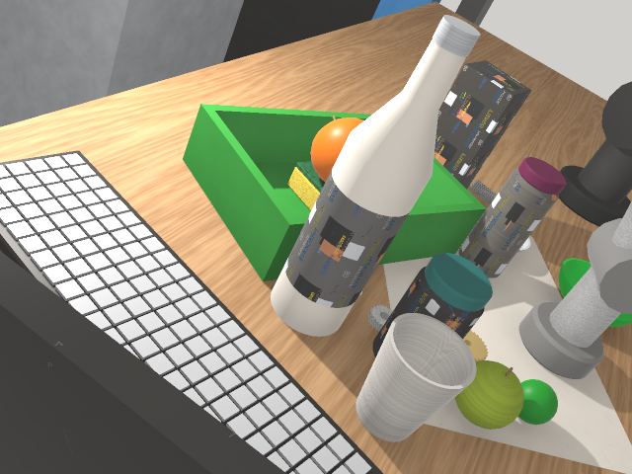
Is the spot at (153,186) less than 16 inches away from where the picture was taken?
no
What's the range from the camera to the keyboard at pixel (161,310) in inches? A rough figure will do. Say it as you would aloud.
twenty-one inches
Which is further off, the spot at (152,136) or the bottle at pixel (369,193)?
the spot at (152,136)
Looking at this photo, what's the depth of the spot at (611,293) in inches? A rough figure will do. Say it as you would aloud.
twenty-six inches
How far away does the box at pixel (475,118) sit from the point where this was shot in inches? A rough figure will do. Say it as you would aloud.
thirty-two inches
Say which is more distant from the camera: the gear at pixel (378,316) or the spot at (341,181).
the gear at pixel (378,316)
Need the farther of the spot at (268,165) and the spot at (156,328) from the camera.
the spot at (268,165)
